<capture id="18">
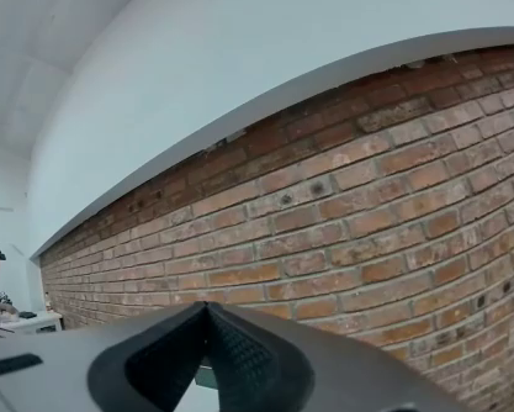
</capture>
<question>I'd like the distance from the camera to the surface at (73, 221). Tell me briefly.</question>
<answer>Looks like 72.5 cm.</answer>
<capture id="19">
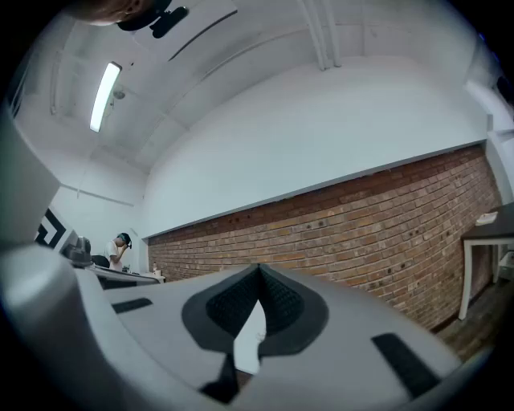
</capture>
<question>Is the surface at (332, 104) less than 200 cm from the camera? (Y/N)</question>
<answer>Y</answer>
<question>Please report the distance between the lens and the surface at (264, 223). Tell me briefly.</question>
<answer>Around 94.5 cm.</answer>
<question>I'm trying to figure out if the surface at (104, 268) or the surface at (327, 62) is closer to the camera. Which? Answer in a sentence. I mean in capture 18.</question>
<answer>The surface at (327, 62) is nearer.</answer>
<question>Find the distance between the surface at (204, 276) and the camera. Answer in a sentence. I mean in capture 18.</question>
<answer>It's 56.8 cm away.</answer>
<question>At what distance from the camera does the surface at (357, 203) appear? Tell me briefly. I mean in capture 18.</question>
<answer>About 46.6 cm from the camera.</answer>
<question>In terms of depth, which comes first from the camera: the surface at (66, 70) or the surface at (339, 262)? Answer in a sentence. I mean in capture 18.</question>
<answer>It's the surface at (339, 262).</answer>
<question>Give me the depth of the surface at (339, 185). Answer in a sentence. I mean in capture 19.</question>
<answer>The surface at (339, 185) sits about 75.3 cm away.</answer>
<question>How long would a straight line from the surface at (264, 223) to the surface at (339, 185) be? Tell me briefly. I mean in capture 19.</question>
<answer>~62.6 cm</answer>
